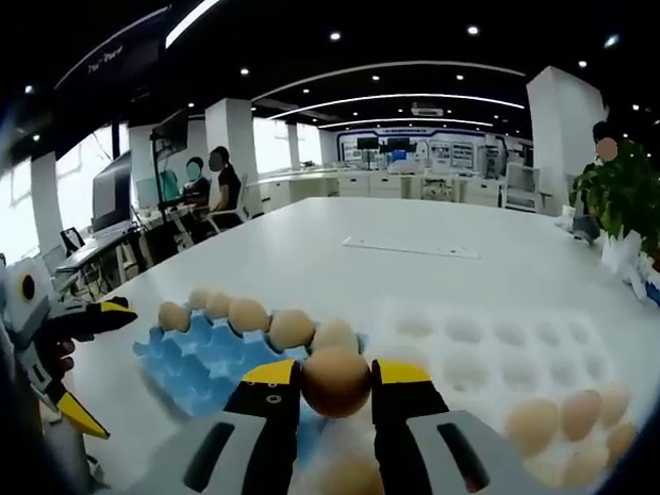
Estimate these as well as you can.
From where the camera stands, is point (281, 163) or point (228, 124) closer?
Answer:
Point (228, 124)
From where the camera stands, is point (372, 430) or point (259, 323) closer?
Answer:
Point (372, 430)
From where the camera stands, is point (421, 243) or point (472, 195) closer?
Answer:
Point (421, 243)
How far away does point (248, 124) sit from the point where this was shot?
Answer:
~13.3 ft
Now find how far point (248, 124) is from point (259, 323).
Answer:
~16.4 ft
